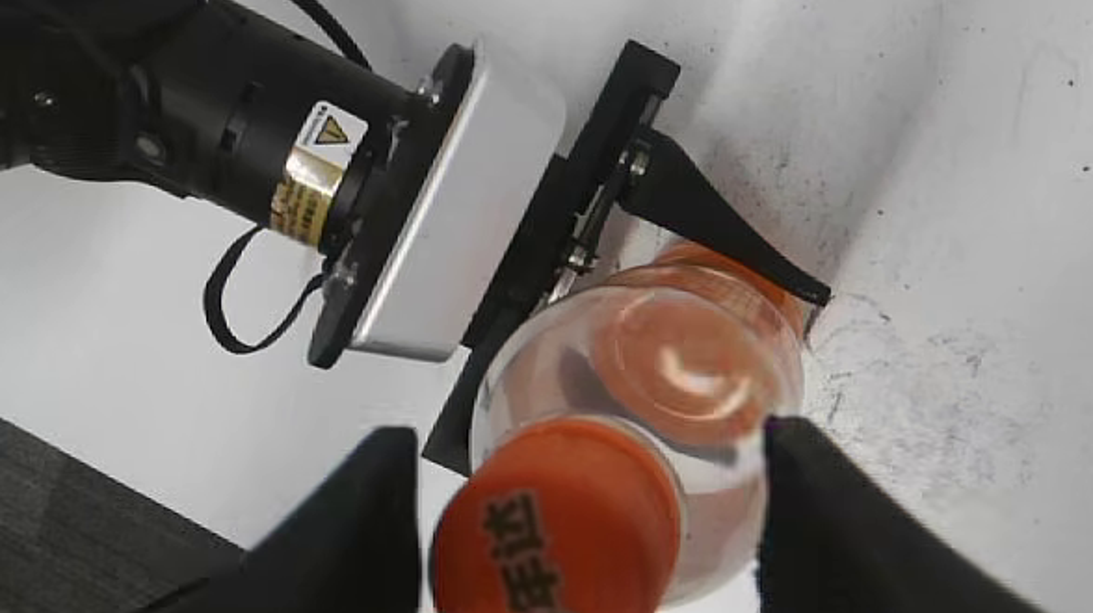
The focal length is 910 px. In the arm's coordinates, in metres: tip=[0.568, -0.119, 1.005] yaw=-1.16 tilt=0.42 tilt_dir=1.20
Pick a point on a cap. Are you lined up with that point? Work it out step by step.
Cap: pixel (554, 547)
Where the gripper would land: (590, 497)
Offset right in the image ≈ 0.003 m
Offset up in the image ≈ 0.003 m
Image right, in the arm's axes = (cos(yaw), sin(yaw)) = (cos(-1.16), sin(-1.16)) = (0.399, -0.917)
Image up, in the arm's axes = (-sin(yaw), cos(yaw)) = (0.917, 0.399)
Move = offset right * image right + offset up * image up = 0.003 * (0.399, -0.917) + 0.003 * (0.917, 0.399) = (0.004, -0.002) m
New position = tip + move = (0.568, -0.119) + (0.004, -0.002) = (0.572, -0.121) m
Length of the move = sqrt(0.004^2 + (-0.002)^2) = 0.004 m
Lined up (within 0.02 m)? 0.004 < 0.02, so yes
